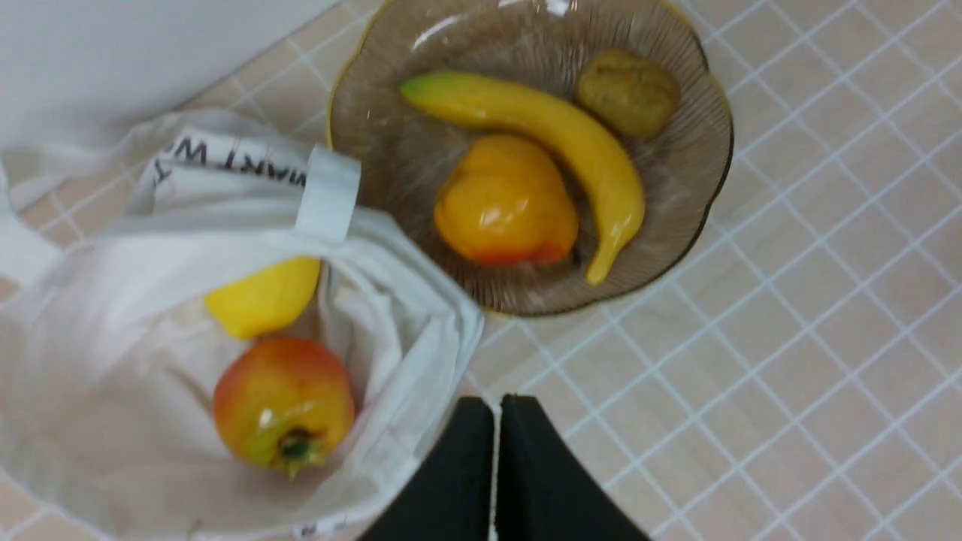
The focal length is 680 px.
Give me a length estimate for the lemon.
around 5.9 cm
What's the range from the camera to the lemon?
37.7 cm, roughly.
